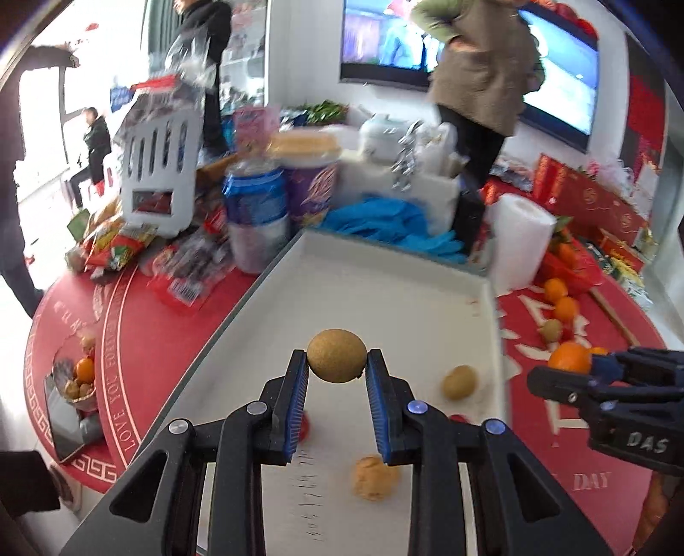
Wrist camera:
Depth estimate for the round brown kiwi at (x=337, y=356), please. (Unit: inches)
Somewhere near 4 inches.
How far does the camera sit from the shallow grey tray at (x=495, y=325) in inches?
I'd say 8 inches.
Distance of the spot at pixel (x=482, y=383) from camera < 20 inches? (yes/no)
Yes
